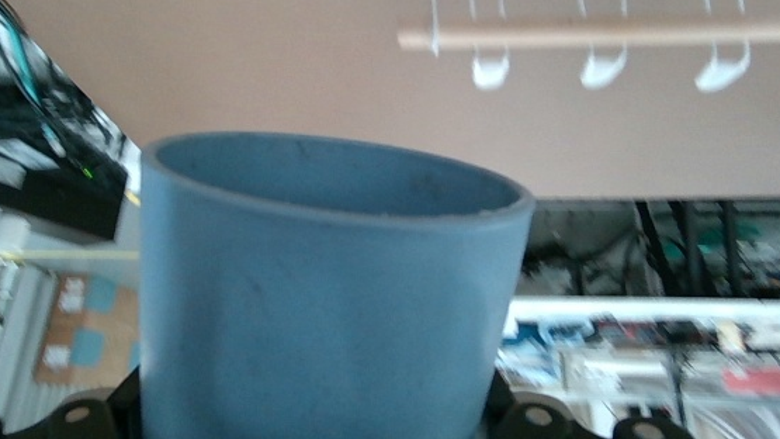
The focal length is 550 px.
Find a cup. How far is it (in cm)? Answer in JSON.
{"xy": [323, 313], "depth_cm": 8.0}
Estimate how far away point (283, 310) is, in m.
0.08
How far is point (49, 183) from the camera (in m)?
0.80
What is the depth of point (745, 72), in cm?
58.9
